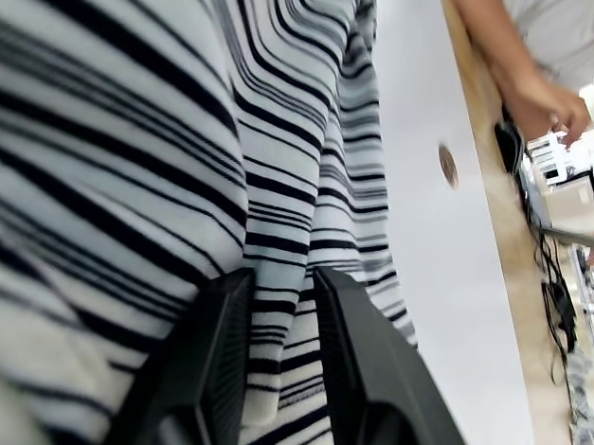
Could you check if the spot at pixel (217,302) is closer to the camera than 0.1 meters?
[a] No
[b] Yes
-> [b] Yes
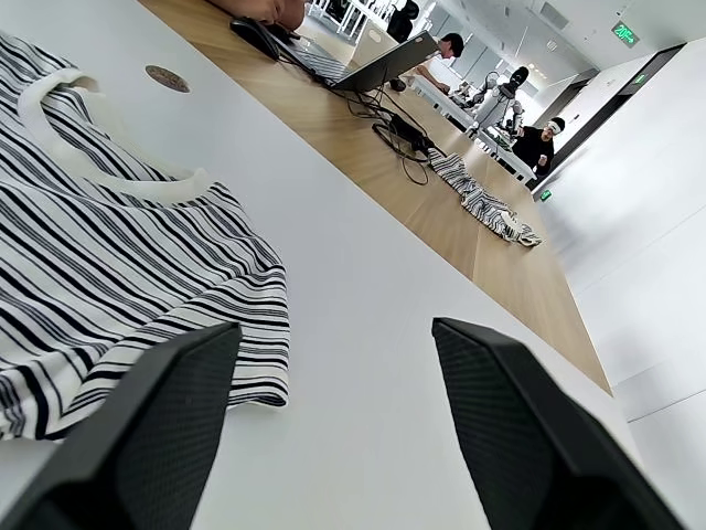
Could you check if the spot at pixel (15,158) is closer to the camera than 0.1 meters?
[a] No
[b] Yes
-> [a] No
